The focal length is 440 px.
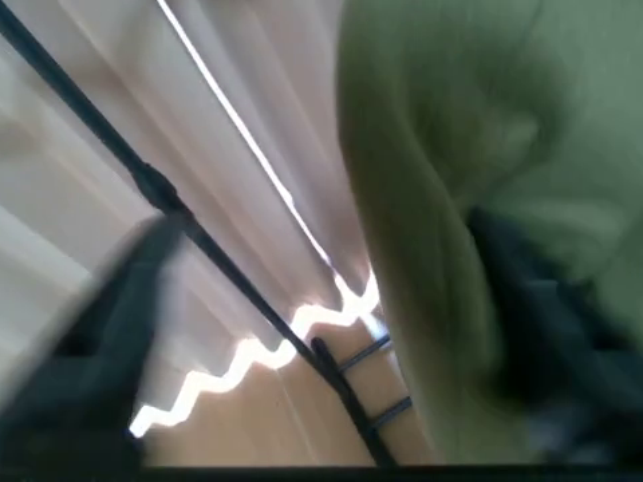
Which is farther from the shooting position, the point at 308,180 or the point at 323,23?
the point at 308,180

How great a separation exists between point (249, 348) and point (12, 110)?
87.6cm

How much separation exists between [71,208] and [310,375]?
0.763 metres

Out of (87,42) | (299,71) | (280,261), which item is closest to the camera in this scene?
(87,42)

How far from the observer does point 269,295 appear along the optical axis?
115.6cm

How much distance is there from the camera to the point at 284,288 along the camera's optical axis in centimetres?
116.9

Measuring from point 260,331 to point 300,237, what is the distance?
0.348 m

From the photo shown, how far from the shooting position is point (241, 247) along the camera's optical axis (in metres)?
1.003

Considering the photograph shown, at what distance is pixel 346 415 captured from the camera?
3.691ft

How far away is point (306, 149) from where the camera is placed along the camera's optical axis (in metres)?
0.870

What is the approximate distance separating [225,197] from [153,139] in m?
0.195

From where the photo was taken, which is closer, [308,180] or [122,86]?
[122,86]

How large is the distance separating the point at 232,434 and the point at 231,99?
0.910 meters

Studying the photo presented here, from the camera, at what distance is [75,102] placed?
0.377 m

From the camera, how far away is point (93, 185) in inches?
29.22

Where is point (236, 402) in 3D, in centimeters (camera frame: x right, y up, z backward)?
(-24.8, -46.6, -124.1)

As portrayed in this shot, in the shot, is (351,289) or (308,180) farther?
(351,289)

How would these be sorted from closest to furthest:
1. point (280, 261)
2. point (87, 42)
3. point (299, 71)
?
point (87, 42) → point (299, 71) → point (280, 261)

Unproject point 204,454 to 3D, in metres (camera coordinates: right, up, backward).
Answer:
(-0.327, -0.594, -1.185)

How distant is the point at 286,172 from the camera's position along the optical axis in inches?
34.24

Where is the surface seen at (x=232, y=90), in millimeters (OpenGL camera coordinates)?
(-148, 248, -710)

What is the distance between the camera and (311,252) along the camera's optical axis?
3.429ft

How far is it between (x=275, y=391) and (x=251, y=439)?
0.141m
